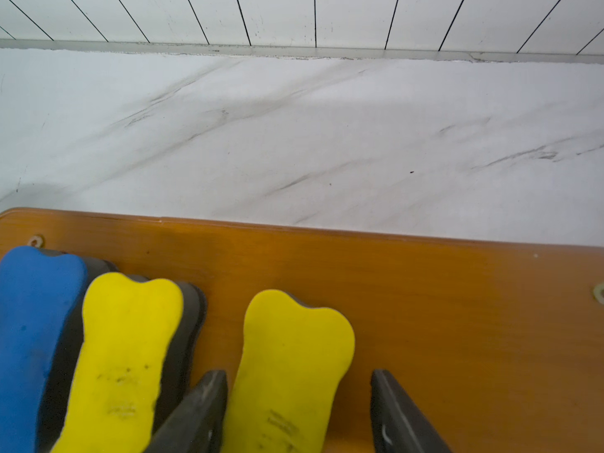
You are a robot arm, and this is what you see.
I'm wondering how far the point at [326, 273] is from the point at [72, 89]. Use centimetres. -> ~38.9 centimetres
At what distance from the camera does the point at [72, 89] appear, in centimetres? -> ~32.4 centimetres
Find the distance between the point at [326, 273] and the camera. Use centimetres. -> ~11.5 centimetres
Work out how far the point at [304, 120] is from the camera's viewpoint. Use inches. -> ~11.5 inches
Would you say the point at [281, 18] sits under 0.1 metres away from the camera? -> No
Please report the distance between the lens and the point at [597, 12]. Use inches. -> ~10.0 inches
